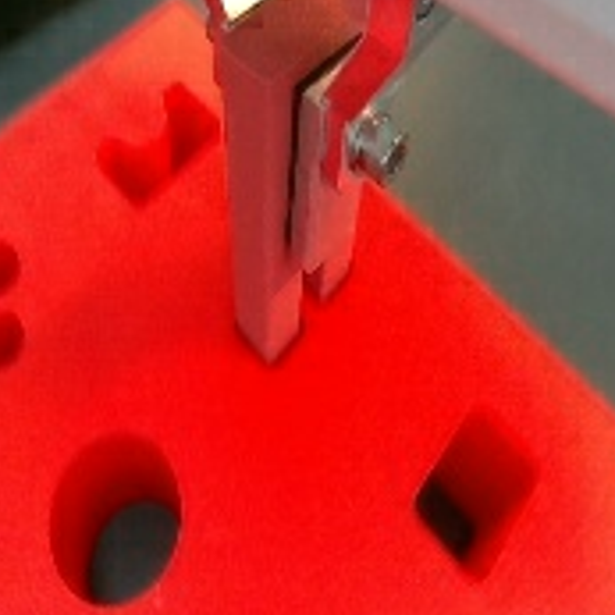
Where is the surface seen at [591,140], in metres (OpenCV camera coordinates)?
(0.145, -0.064, 0.300)

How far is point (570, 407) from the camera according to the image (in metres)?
0.179

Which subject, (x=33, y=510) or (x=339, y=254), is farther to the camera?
(x=339, y=254)

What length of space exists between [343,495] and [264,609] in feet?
0.104

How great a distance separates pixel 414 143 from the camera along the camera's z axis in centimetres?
28.4

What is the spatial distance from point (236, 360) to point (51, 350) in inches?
2.21

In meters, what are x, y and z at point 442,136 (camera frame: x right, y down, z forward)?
(0.067, -0.064, 0.288)

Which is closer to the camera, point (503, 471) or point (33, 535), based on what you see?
point (33, 535)

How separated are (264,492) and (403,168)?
0.162 meters

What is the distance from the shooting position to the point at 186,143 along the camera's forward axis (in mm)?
221

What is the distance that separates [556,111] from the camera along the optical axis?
0.305 meters

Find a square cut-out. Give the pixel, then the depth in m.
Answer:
[474,499], 0.193 m

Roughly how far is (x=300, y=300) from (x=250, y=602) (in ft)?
0.212

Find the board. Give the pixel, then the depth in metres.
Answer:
[23,446], 0.149 metres

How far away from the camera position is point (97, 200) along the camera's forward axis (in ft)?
0.608

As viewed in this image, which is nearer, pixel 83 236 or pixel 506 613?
pixel 506 613

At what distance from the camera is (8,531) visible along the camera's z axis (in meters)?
0.140

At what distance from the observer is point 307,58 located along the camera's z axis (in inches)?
4.58

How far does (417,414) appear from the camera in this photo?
6.72 inches
